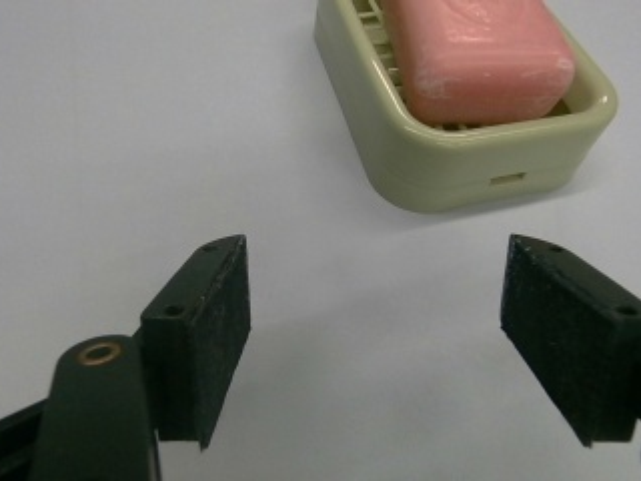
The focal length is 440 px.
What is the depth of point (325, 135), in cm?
17.5
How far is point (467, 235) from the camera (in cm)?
15.5
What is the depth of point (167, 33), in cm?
20.3
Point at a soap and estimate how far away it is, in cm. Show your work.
Position in the image: (481, 61)
Edges: (395, 64), (573, 64)
Size in pixels = 573 − 395 = 178 px
True size ≈ 5.7 cm
Depth = focal length × true size ÷ size in pixels = 440 × 5.7 ÷ 178 = 14.1 cm
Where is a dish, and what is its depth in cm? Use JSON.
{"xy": [465, 167], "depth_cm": 14.1}
